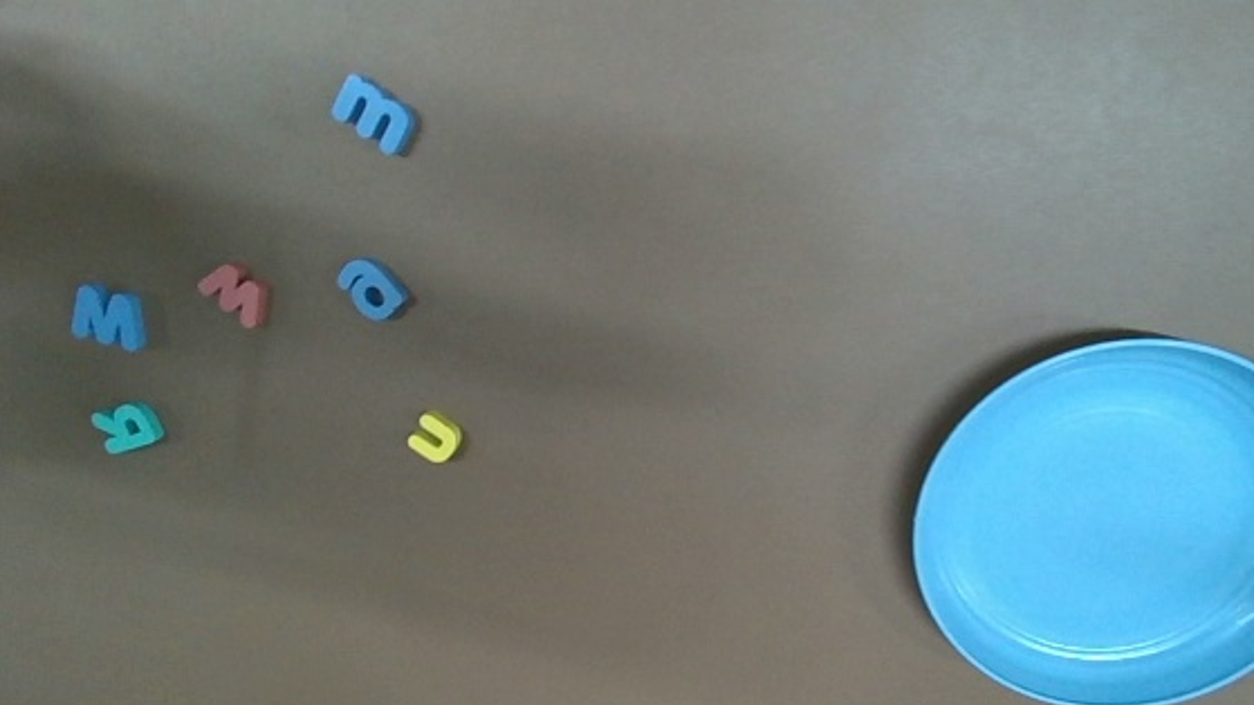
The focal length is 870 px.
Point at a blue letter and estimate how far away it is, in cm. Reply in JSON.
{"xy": [104, 317], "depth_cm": 47.0}
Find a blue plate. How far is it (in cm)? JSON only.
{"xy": [1131, 524], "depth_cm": 43.2}
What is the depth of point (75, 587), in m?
0.543
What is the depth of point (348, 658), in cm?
53.1
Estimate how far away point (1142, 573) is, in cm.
43.9
